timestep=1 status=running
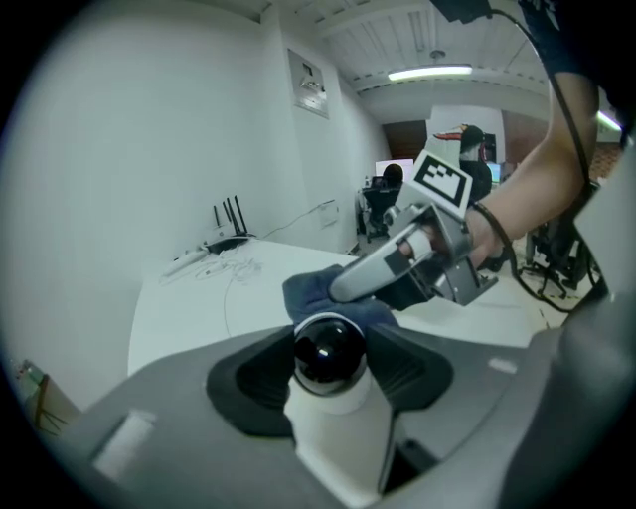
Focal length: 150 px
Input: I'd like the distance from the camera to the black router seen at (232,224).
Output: Its depth is about 63.1 cm.
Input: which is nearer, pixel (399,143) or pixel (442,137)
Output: Going with pixel (442,137).
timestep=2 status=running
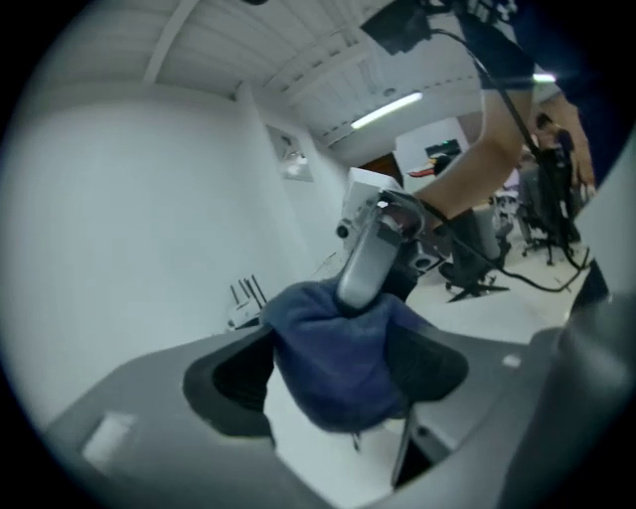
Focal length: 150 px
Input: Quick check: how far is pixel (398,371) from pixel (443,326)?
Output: approx 34.9 cm
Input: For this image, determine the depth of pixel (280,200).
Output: Depth: 112.7 cm.
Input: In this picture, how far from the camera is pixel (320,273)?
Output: Roughly 121.6 cm.
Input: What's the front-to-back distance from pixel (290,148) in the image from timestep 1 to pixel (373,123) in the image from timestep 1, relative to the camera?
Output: by 172.1 cm
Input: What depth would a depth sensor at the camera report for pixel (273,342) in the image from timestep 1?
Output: Maybe 7.0 cm.
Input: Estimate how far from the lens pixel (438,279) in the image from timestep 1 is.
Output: Roughly 12.2 cm from the viewpoint.
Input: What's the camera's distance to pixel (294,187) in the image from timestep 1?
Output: 104.3 cm or so.
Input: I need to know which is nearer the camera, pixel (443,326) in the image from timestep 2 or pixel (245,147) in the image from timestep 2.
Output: That would be pixel (443,326) in the image from timestep 2.
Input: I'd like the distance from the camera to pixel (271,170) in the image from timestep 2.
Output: Depth: 107.6 cm.
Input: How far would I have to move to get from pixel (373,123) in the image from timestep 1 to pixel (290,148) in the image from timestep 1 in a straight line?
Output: I'd say 306.1 cm.
